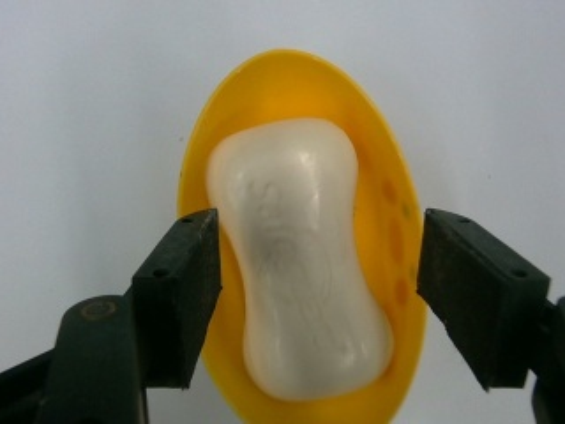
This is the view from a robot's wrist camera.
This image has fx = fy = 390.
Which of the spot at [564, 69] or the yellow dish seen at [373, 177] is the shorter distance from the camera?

The yellow dish seen at [373, 177]

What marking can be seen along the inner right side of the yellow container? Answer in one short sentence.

A row of round, darker spots runs along it.

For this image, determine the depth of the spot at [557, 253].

7 inches

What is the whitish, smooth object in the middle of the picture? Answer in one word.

Soap

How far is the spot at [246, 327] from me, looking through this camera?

5 inches

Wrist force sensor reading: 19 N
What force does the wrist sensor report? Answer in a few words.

19 N

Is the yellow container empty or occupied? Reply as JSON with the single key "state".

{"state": "occupied"}

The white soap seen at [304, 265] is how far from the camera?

5 inches

